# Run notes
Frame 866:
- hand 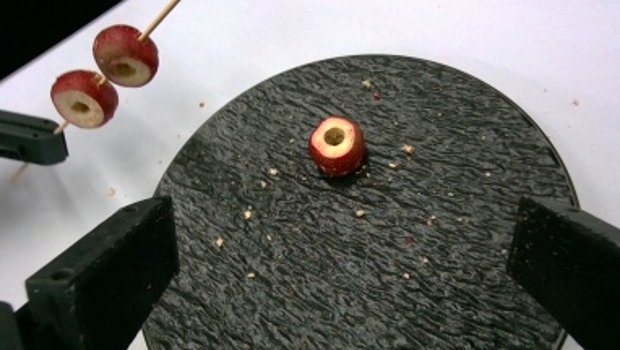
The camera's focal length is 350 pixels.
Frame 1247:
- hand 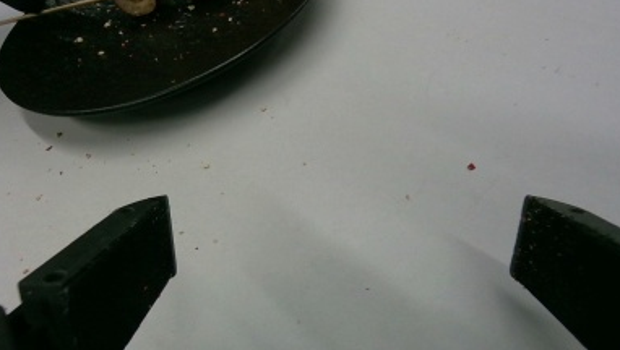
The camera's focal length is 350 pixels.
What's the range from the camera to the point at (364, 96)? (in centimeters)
16.3 centimeters
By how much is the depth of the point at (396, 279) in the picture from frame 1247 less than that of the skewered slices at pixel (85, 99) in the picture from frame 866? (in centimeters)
7.0 centimeters
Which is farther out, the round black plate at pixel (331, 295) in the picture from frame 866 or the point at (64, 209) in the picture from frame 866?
the point at (64, 209) in the picture from frame 866
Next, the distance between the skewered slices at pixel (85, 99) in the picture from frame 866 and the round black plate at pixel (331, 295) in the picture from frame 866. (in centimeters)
15.9 centimeters
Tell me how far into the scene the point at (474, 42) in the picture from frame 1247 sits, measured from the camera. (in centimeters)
16.9 centimeters
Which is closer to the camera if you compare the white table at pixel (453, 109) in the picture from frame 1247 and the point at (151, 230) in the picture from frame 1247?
the point at (151, 230) in the picture from frame 1247
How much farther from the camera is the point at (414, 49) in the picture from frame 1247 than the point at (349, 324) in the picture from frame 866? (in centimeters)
2.7 centimeters
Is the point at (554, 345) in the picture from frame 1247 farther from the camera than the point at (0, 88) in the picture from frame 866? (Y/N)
N
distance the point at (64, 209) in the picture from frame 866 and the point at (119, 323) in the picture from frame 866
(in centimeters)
23.6 centimeters
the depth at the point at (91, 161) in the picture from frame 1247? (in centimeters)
17.6 centimeters
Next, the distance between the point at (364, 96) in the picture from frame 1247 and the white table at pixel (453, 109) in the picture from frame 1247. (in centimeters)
3.9 centimeters
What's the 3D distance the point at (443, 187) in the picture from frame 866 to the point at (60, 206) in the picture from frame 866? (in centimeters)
26.5 centimeters
